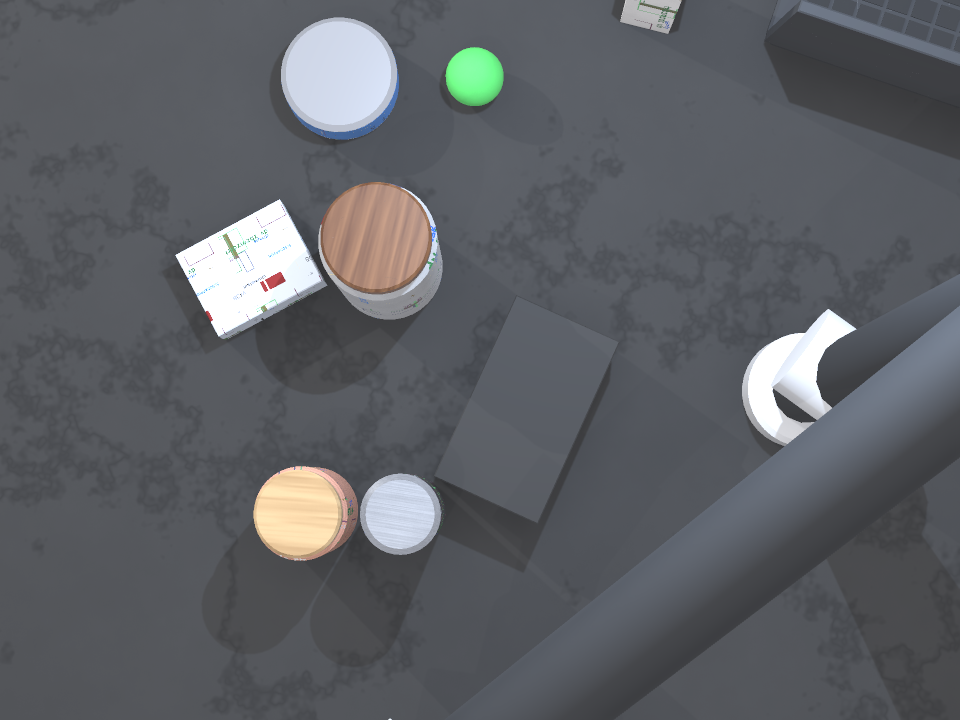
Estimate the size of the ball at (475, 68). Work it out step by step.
Real span ≈ 4.2 cm
Edges: (475, 47), (475, 105)
Span in pixels = 105 − 47 = 58 px
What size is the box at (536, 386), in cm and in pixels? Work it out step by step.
Real span ≈ 13.9 cm
Edges: (486, 499), (568, 318)
Span in pixels = √((568 − 486)² + (499 − 318)²) = 199 px
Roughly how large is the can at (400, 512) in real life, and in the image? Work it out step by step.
Real span ≈ 5.5 cm
Edges: (371, 542), (431, 482)
Span in pixels = √((431 − 371)² + (542 − 482)²) = 85 px
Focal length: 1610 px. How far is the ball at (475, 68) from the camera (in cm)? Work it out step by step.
Depth = focal length × real span ÷ span in pixels = 1610 × 4.2 ÷ 58 = 116.6 cm
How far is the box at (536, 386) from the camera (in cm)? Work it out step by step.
Depth = focal length × real span ÷ span in pixels = 1610 × 13.9 ÷ 199 = 112.5 cm
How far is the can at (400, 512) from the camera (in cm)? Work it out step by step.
Depth = focal length × real span ÷ span in pixels = 1610 × 5.5 ÷ 85 = 104.2 cm
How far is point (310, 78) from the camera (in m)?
1.171
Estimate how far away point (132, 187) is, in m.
1.201
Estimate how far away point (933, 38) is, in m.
1.194
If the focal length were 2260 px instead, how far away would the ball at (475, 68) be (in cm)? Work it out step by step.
Depth = focal length × real span ÷ span in pixels = 2260 × 4.2 ÷ 58 = 163.7 cm
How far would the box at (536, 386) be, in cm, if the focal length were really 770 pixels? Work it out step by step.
Depth = focal length × real span ÷ span in pixels = 770 × 13.9 ÷ 199 = 53.8 cm
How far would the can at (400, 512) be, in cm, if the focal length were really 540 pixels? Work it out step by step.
Depth = focal length × real span ÷ span in pixels = 540 × 5.5 ÷ 85 = 34.9 cm
